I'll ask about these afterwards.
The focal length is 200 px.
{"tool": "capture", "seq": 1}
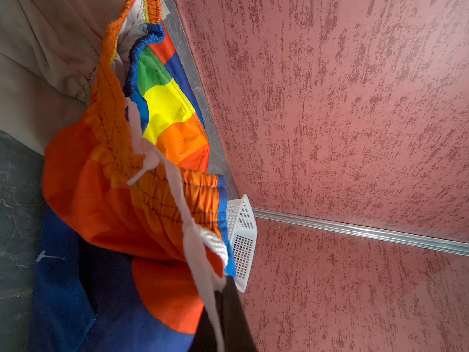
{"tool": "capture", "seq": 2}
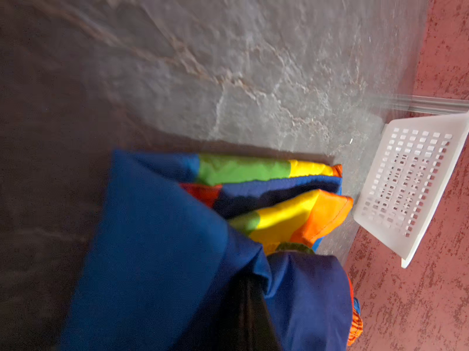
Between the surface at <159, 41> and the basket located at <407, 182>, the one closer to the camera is the surface at <159, 41>.
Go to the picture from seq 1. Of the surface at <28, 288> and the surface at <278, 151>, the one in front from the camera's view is the surface at <28, 288>.
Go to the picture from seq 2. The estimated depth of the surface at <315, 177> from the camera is 14.9 cm.
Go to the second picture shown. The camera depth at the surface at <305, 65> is 11.2 cm.
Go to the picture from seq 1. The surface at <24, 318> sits 22.6 cm from the camera.
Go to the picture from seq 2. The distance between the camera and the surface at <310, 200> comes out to 13.6 cm.
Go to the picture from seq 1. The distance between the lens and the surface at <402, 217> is 79.4 cm.
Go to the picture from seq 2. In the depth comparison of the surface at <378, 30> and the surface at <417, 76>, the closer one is the surface at <378, 30>.
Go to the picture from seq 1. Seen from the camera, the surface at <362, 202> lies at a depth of 79.9 cm.
